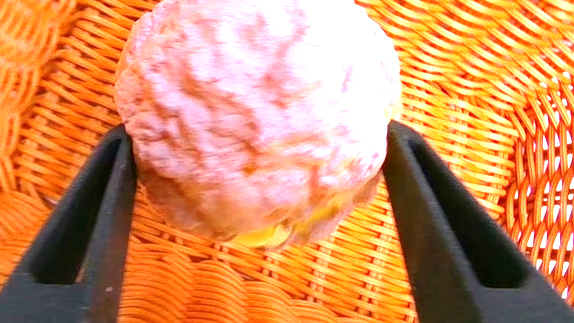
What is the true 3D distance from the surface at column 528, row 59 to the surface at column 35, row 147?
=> about 215 millimetres
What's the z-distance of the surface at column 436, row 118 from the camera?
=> about 245 millimetres
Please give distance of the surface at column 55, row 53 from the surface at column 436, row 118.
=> about 179 millimetres
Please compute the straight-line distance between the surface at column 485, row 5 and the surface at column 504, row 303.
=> about 155 millimetres
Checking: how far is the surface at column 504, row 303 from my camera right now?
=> about 83 millimetres
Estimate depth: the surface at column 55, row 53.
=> about 202 millimetres
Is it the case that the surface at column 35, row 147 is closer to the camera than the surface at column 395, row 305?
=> yes
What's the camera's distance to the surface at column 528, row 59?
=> about 224 millimetres
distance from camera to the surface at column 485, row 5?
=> about 205 millimetres
